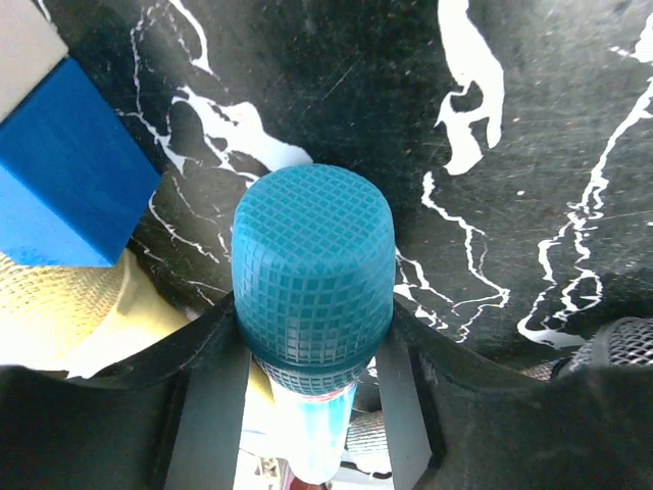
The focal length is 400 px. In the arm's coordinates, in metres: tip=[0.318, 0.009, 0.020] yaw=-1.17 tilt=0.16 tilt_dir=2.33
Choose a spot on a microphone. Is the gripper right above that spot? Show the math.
Microphone: at (313, 240)
Going straight down, the gripper lands at: (313, 297)
Gap right in the picture ~ 0.003 m
Gap up in the picture ~ 0.062 m
Picture right, in the arm's axes = (cos(yaw), sin(yaw)) = (cos(-1.17), sin(-1.17)) = (0.390, -0.921)
Picture up, in the arm's axes = (-sin(yaw), cos(yaw)) = (0.921, 0.390)
Move = gap right * picture right + gap up * picture up = 0.003 * (0.390, -0.921) + 0.062 * (0.921, 0.390) = (0.058, 0.021) m
New position = tip + move = (0.318, 0.009) + (0.058, 0.021) = (0.376, 0.030) m
Length of the move = sqrt(0.058**2 + 0.021**2) = 0.062 m
Lined up (within 0.02 m)? 0.062 >= 0.02, so no
